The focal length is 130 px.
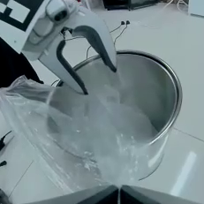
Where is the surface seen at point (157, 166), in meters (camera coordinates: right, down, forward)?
(0.177, 0.206, 0.372)

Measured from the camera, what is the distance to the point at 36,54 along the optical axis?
0.186m

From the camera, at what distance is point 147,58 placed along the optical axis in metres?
0.270

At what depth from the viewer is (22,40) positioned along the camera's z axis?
0.495 feet

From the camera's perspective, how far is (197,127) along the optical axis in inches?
16.22

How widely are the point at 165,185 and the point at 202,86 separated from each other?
466 mm

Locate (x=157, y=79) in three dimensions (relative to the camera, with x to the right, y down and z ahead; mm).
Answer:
(115, -50, 264)

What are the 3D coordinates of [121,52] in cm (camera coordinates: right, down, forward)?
(4.3, -11.7, 30.6)

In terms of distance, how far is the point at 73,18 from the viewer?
18.1 centimetres

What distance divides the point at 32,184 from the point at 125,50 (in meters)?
0.613

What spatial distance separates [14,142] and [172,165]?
2.554 feet

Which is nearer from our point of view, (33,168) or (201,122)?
(201,122)

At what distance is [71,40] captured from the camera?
1.258 metres

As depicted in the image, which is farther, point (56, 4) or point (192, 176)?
point (192, 176)

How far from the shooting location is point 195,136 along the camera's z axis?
1.296 ft

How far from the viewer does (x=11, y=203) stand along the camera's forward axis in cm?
44.5

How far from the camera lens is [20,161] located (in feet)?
1.880

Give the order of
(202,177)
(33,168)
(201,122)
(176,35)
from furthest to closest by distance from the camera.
(176,35), (33,168), (201,122), (202,177)

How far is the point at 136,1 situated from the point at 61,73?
5.495 feet

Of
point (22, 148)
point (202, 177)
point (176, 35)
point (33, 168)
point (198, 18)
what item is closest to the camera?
point (202, 177)

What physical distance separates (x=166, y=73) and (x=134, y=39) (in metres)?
0.811

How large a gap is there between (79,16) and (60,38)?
0.042 m

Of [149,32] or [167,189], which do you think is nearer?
[167,189]
